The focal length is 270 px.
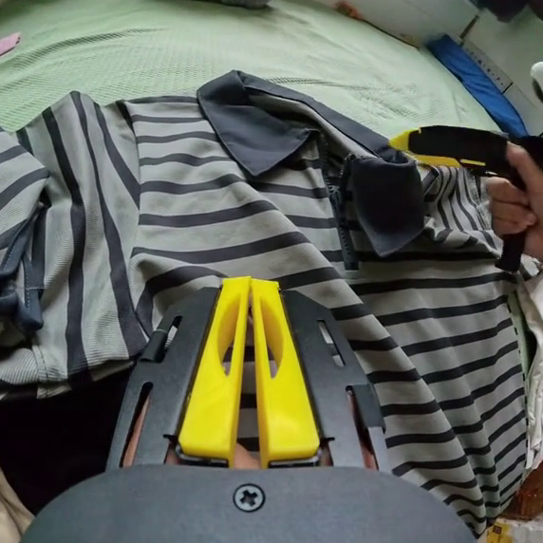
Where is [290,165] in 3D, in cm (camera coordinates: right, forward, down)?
(2.1, 28.2, -11.7)

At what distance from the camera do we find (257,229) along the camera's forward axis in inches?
9.18

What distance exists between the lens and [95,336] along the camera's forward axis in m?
0.125

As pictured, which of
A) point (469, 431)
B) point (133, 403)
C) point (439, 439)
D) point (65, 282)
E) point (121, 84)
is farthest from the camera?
point (121, 84)

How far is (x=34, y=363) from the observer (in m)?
0.094

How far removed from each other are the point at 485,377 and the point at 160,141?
0.482 m

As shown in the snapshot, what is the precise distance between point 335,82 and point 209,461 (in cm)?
60.9

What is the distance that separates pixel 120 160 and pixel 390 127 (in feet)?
1.458

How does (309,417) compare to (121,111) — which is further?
(121,111)

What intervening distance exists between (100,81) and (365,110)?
452 millimetres

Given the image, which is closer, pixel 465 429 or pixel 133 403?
pixel 133 403

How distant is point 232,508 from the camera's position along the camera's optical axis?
1.59 inches

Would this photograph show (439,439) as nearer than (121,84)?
Yes

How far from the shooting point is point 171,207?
0.224 m

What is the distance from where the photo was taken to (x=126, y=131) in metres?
0.249

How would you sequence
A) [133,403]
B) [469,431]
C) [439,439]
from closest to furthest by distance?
1. [133,403]
2. [439,439]
3. [469,431]

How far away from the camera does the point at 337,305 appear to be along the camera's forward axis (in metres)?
0.224

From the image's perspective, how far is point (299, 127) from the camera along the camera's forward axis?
29.4cm

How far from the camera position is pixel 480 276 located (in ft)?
1.040

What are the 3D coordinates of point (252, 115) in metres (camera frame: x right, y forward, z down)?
(-0.020, 0.293, -0.190)

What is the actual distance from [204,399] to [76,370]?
0.092 meters

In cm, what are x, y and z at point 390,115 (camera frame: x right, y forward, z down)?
(24.4, 46.4, -31.9)

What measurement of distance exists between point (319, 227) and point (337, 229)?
21 millimetres
